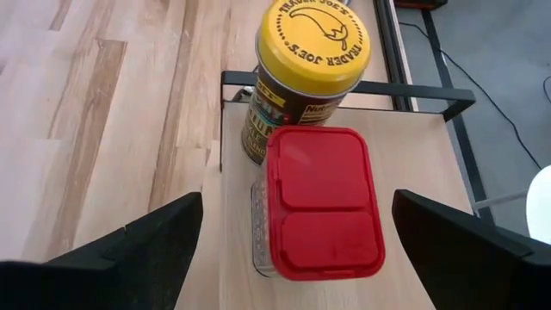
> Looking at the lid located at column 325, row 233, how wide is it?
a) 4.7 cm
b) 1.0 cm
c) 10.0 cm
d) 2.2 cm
a
